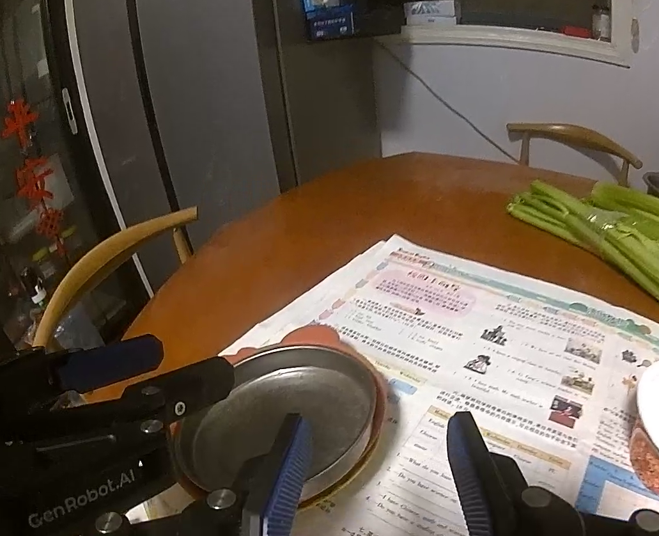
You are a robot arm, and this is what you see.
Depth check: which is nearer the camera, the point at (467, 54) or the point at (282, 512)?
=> the point at (282, 512)
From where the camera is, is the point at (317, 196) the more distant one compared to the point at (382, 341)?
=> yes
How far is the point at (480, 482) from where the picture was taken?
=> around 7.3 cm
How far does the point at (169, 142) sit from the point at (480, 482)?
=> around 127.3 cm
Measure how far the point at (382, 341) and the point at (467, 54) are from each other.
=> around 125.4 cm
